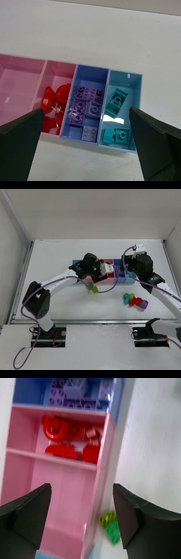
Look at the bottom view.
(1) fingers to the wide pink tray at (61, 491) how far
(in centimeters) Just the number.
Solution: 15.4
